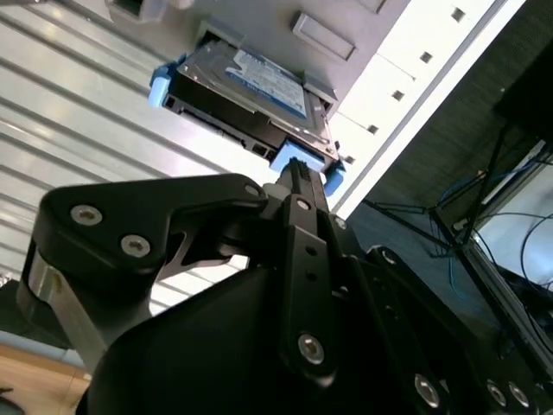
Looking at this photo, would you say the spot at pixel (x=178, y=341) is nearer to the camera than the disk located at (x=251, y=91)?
Yes
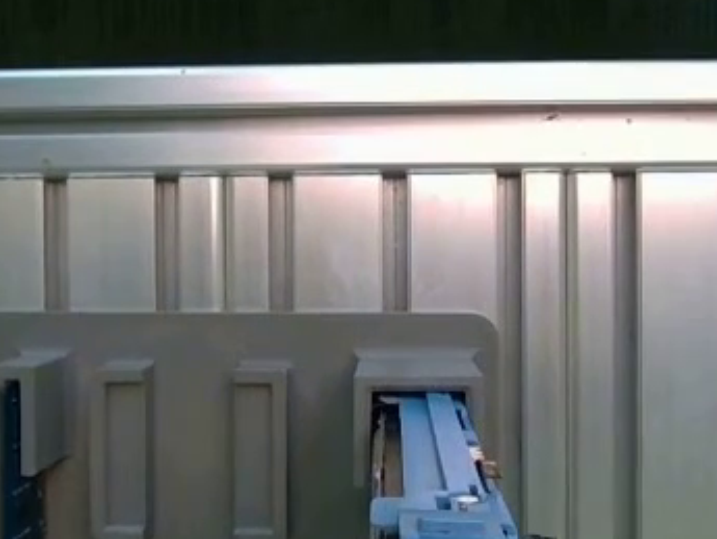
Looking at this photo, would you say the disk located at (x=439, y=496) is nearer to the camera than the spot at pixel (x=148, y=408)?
Yes
